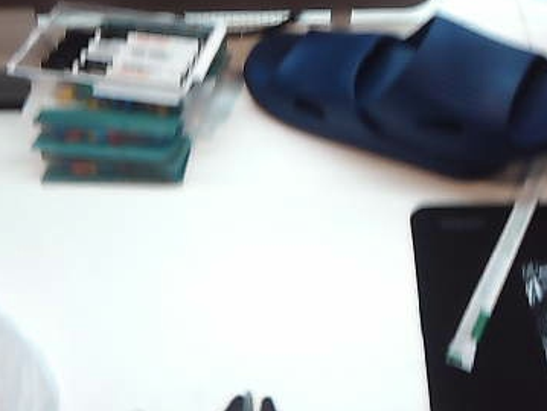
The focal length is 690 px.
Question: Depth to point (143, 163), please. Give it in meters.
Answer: 0.626 meters

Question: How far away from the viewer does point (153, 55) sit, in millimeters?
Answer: 632 millimeters

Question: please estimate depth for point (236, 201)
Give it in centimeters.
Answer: 61.0 centimeters

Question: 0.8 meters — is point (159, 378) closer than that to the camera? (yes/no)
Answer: yes

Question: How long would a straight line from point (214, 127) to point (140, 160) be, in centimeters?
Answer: 8.6 centimeters

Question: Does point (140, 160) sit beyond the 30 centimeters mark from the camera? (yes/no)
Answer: yes

